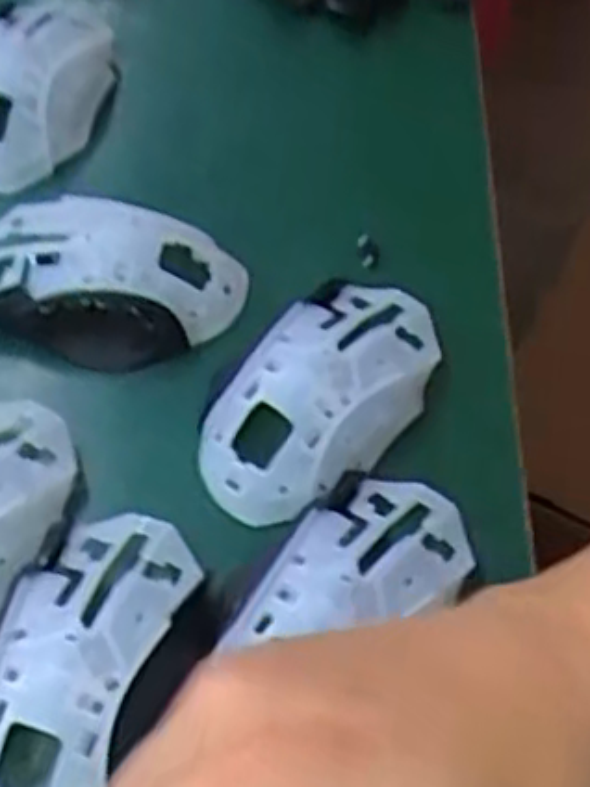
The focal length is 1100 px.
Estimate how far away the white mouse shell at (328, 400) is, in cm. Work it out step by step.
Edges: (412, 294), (221, 510)
True size ≈ 11.7 cm
Size in pixels = sqrt((412 - 221)^2 + (510 - 294)^2) = 288 px
Depth = focal length * true size / size in pixels = 1100 * 11.7 / 288 = 44.7 cm
